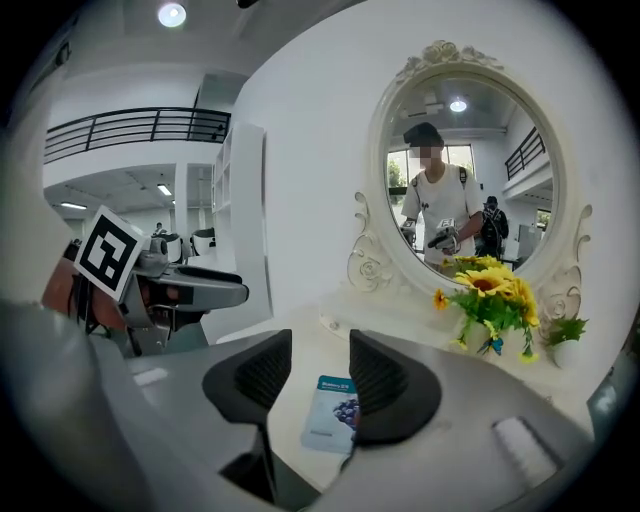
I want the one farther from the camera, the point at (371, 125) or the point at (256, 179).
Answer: The point at (256, 179).
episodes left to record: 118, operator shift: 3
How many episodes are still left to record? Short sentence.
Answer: There are 118 episodes left to record.
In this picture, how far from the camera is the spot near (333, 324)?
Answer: About 0.404 meters.
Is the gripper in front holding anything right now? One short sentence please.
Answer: It doesn't appear to be gripping anything; the jaws are open with a packet lying on the table beyond them.
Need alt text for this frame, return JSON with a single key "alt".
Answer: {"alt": "Wrist camera view of open black gripper jaws over a white table with a blue and white packet, yellow flowers and an ornate mirror reflecting a person in a cap"}
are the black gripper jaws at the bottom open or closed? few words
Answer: Open, with a gap between them
